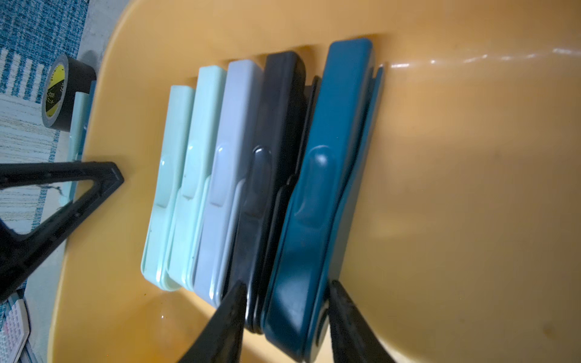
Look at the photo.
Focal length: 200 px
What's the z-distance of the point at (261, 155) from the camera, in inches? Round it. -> Approx. 4 in
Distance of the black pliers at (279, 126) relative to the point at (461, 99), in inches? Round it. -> Approx. 3 in
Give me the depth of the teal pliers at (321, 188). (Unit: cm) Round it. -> Approx. 9 cm
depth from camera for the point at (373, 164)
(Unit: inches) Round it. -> Approx. 4 in
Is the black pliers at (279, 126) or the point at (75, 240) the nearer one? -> The black pliers at (279, 126)
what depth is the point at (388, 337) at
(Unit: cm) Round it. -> Approx. 11 cm
